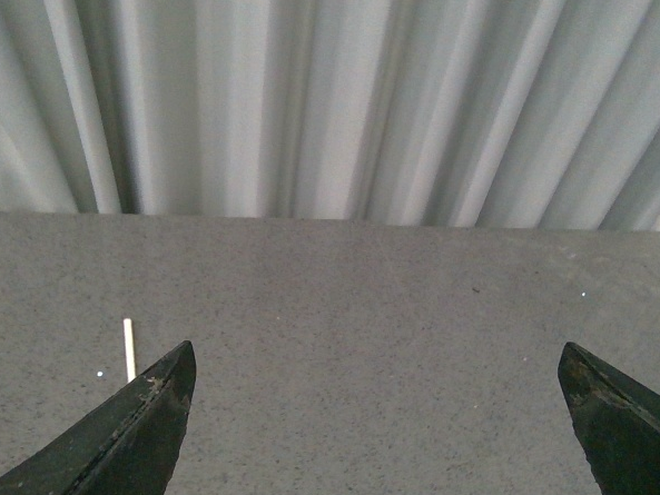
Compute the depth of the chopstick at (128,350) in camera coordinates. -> Approximately 422 millimeters
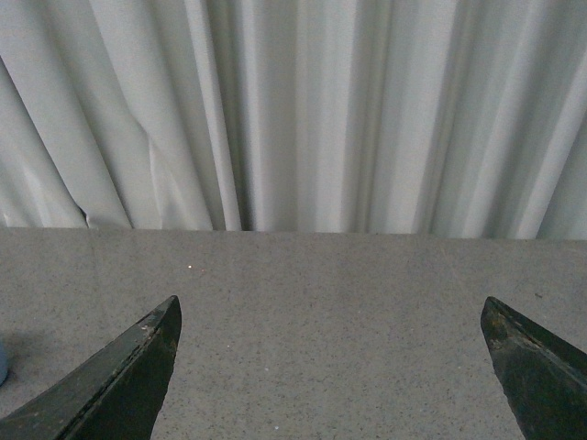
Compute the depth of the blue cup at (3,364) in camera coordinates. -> Approximately 407 millimeters
